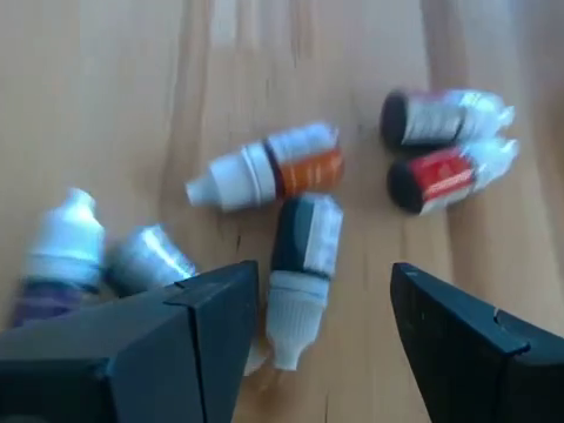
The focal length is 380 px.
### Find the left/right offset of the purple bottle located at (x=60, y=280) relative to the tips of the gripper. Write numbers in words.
Left: seven centimetres.

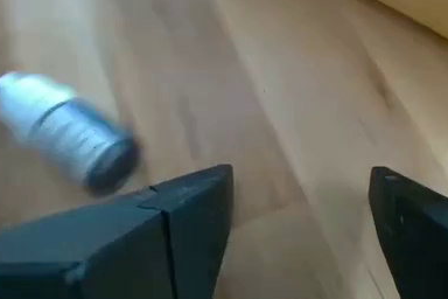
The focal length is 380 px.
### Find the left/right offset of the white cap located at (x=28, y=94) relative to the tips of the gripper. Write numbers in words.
Left: eight centimetres.

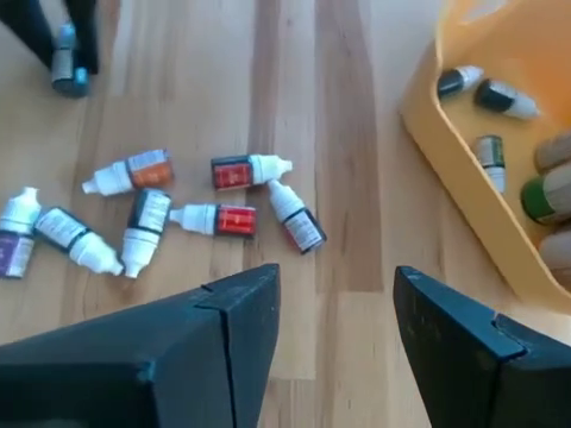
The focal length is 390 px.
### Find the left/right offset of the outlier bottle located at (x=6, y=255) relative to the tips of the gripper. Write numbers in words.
Left: sixteen centimetres.

